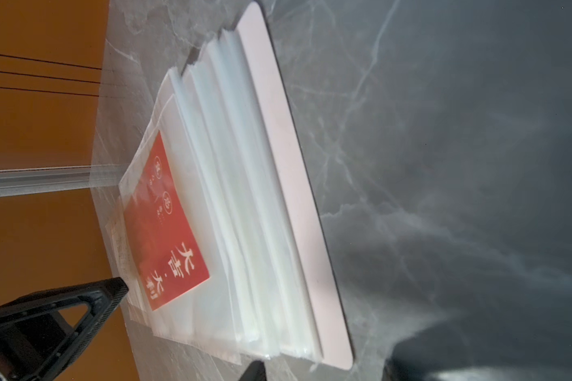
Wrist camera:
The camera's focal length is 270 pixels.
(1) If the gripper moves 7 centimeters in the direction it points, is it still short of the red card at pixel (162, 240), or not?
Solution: yes
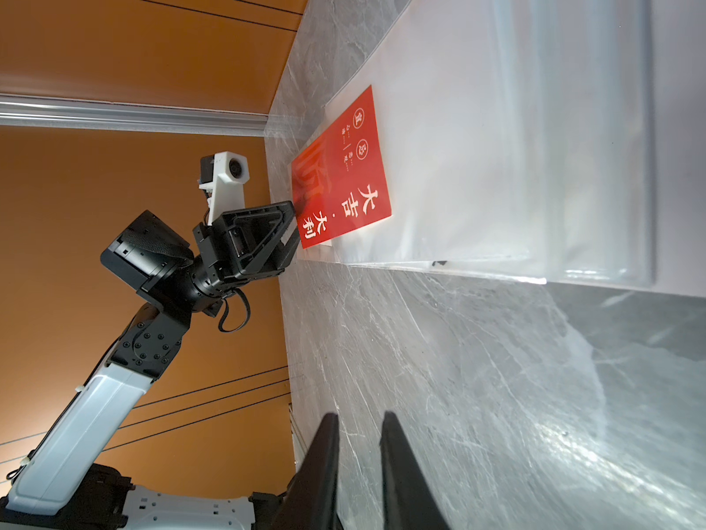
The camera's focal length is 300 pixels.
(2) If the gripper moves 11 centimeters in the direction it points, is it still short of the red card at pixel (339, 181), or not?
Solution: yes
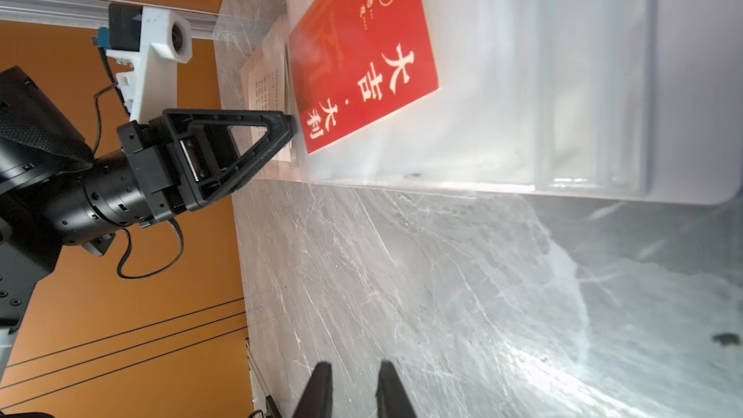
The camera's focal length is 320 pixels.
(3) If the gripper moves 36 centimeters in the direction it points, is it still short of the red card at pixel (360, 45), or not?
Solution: no
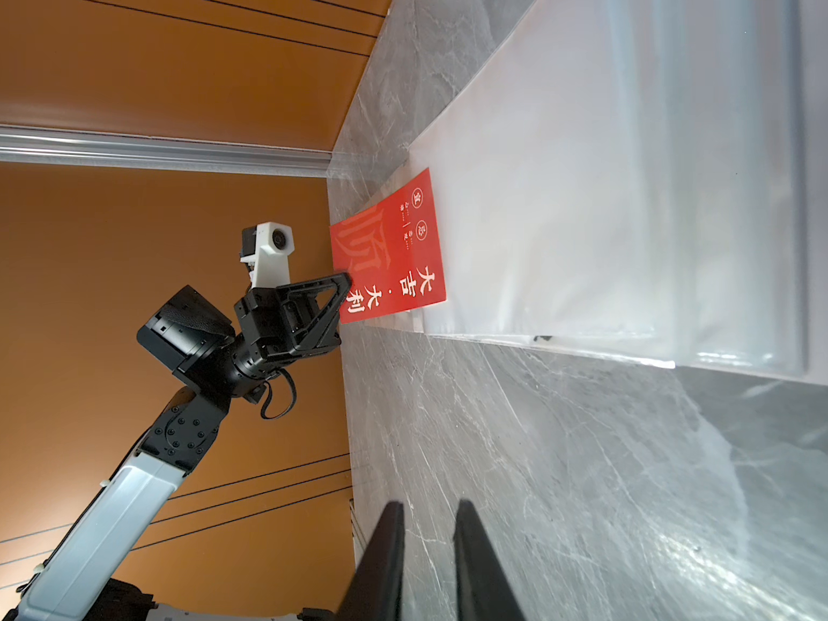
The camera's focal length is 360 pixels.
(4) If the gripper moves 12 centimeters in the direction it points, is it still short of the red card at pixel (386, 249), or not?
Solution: yes
